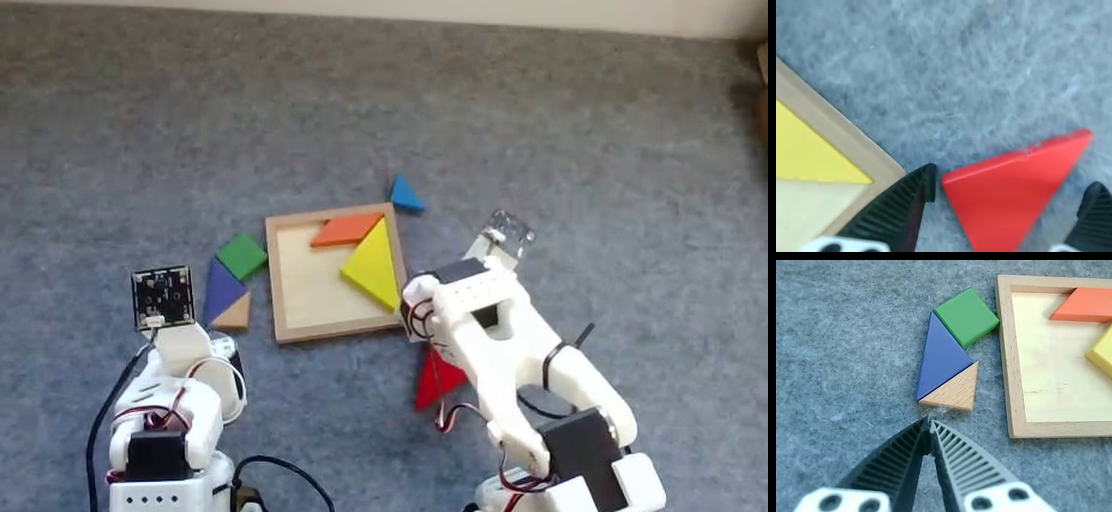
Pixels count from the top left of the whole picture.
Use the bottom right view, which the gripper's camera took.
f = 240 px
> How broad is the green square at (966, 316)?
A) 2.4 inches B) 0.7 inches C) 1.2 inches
C) 1.2 inches
